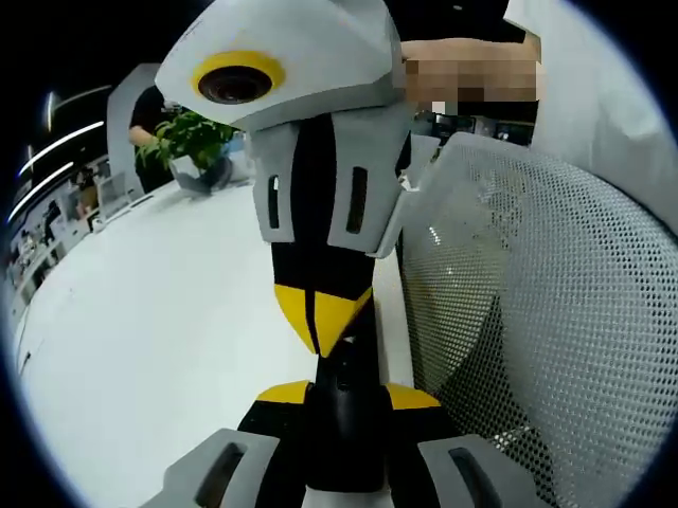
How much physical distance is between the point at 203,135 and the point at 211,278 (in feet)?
1.68

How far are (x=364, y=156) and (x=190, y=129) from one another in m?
0.65

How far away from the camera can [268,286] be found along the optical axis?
20.1 centimetres

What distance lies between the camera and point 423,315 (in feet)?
0.66

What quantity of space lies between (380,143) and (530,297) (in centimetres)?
14.2

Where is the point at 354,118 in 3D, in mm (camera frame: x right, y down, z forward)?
(1, -59, 70)

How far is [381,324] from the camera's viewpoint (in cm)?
16.8

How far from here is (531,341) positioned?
0.366 ft

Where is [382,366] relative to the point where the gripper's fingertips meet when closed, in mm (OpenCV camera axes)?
(23, 11, 14)

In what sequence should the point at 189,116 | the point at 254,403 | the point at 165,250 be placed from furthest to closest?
the point at 189,116
the point at 165,250
the point at 254,403

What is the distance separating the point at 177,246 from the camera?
0.27m

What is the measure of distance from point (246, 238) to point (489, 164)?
0.31m

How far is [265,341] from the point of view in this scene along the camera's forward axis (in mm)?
152

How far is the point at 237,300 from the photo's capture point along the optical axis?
18.5 centimetres

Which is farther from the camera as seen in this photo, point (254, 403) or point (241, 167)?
point (241, 167)

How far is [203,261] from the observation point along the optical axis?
234 millimetres

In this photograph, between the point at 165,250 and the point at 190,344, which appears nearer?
the point at 190,344

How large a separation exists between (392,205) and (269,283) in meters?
0.16

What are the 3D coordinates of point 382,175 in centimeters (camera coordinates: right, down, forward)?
(1.1, -3.6, 7.6)

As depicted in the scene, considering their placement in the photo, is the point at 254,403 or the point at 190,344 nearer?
the point at 254,403

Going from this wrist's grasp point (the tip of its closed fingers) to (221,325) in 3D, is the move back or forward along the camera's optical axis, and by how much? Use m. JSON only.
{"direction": "forward", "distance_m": 0.035}

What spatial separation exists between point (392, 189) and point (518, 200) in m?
0.14

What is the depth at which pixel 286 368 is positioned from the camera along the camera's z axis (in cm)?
13.5

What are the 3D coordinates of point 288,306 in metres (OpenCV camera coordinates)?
(-0.033, 0.017, 0.113)

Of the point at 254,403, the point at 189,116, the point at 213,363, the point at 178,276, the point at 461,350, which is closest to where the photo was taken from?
the point at 254,403

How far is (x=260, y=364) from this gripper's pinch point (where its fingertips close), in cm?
6.2

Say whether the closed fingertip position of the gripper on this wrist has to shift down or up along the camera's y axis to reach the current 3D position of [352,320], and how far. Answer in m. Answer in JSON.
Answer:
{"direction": "up", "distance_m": 0.028}
